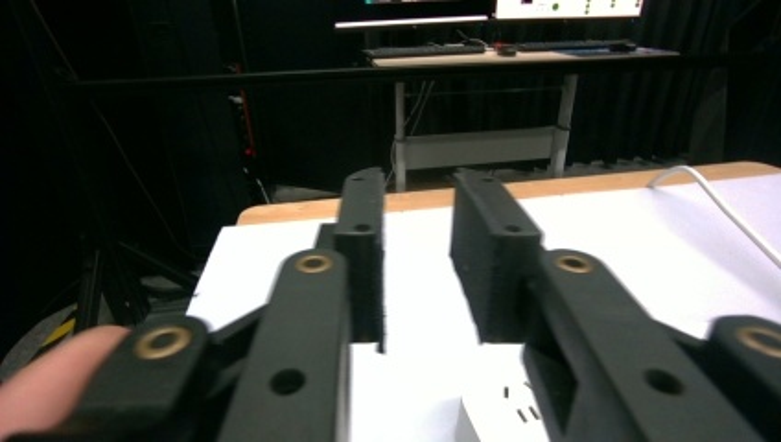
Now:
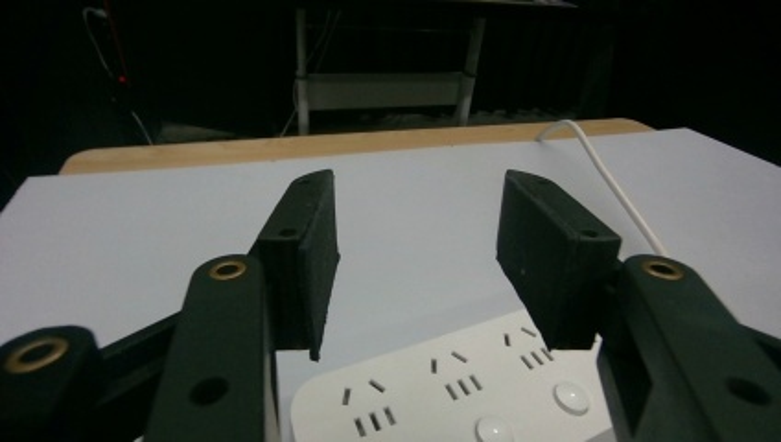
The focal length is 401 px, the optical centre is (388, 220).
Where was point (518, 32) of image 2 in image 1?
[613, 83]
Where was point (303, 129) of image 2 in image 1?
[400, 187]
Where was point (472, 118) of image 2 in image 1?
[567, 171]
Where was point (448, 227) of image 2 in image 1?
hidden
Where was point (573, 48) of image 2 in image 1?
[678, 94]
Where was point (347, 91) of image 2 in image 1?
[441, 150]
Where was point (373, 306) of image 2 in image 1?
hidden
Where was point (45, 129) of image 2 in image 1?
[195, 195]
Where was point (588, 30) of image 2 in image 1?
[694, 74]
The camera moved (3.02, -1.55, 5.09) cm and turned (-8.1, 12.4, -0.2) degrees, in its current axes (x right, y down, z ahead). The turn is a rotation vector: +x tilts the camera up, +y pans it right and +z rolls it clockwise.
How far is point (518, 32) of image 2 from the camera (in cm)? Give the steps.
Same point in image 1: (613, 83)
Lens distortion: small
With the camera's turn undone = (613, 83) rotated by (8.1, -12.4, 0.2) degrees = (519, 33)
Parallax in x = 519 − 518 = 1 px, too small to triangulate
Depth by eye ≈ 231.8 cm
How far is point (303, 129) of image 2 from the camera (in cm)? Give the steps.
Same point in image 1: (400, 187)
Lens distortion: small
With the camera's turn undone = (400, 187) rotated by (8.1, -12.4, 0.2) degrees = (312, 127)
Parallax in x = 312 − 303 = 9 px, too small to triangulate
Depth by eye ≈ 174.1 cm
